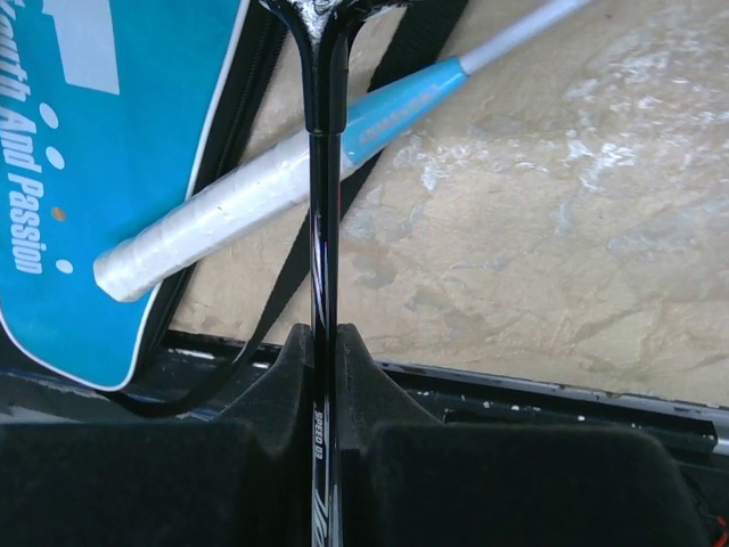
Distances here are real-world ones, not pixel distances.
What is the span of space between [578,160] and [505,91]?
0.126 feet

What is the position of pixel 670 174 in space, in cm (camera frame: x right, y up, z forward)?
(11.1, 3.6, 18.6)

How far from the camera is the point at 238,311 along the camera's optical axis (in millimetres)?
287

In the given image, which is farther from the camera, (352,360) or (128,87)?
(128,87)

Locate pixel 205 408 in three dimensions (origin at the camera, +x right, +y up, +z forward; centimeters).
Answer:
(-11.1, -9.5, 33.8)

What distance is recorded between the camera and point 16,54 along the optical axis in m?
0.21

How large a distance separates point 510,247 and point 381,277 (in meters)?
0.06

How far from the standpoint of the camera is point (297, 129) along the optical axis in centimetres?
21.0

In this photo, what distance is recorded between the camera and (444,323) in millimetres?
255

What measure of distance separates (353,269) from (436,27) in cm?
11.6

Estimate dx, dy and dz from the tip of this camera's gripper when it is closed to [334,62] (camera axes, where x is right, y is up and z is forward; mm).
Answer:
(6, 59, -51)

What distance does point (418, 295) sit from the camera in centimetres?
24.8

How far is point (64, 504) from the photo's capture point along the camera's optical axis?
0.03 metres

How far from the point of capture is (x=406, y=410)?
8.2 cm

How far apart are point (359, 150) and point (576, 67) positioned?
0.08m

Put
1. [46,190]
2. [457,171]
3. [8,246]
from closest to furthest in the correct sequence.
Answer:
[457,171], [46,190], [8,246]

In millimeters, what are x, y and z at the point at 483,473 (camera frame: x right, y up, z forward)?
(8, -13, 33)

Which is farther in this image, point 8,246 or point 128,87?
point 8,246

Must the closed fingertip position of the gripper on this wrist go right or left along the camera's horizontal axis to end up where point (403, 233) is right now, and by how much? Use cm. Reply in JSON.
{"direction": "right", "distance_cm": 2.9}

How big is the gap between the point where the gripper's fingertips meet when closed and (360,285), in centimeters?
10.5

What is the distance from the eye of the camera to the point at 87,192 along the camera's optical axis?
24.9 cm

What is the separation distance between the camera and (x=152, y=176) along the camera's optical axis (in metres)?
0.23

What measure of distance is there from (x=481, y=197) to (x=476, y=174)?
10mm

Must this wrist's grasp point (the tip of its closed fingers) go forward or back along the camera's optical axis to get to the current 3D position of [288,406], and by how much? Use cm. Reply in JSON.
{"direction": "back", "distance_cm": 6.5}

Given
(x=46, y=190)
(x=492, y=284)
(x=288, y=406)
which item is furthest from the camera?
(x=46, y=190)

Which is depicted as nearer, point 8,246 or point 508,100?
point 508,100

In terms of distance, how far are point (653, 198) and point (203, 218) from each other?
0.591 feet
